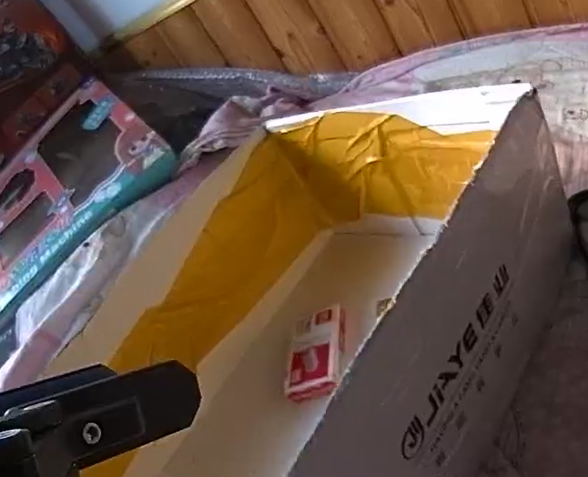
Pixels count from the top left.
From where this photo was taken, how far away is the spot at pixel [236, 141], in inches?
About 29.5 inches.

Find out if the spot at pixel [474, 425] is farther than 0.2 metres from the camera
Yep.

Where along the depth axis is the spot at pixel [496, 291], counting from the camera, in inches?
About 9.9 inches.

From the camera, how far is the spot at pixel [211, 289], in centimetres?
About 41.5 centimetres.

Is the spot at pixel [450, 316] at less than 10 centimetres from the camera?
Nope.

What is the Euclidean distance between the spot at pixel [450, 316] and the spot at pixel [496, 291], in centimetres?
About 4.2 centimetres.

